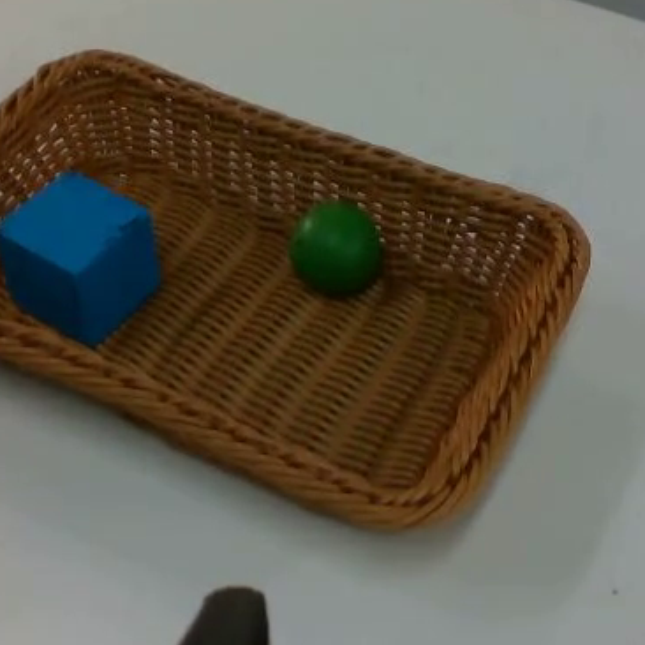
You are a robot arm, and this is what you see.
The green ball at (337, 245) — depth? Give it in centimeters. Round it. 51 centimeters
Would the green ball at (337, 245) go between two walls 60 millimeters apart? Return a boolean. true
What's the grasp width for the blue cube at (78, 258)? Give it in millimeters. 75 millimeters
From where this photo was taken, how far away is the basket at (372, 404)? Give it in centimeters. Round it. 48 centimeters
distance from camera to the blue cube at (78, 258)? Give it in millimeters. 467 millimeters
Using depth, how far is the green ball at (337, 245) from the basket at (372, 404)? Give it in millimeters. 79 millimeters
